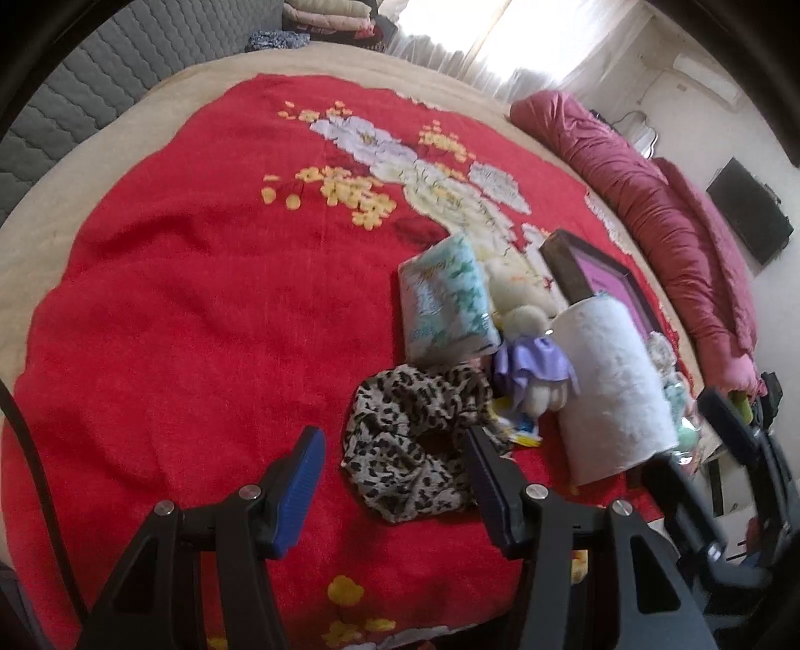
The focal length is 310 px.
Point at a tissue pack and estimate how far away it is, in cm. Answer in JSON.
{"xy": [445, 300], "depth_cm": 16.6}
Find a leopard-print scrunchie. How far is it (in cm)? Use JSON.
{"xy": [415, 440], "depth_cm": 15.5}
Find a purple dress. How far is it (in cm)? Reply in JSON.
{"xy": [530, 365], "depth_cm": 15.8}
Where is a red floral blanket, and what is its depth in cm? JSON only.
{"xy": [200, 300], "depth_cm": 14.7}
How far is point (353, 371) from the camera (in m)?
0.167
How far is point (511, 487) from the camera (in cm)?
7.8
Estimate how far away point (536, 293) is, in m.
0.175
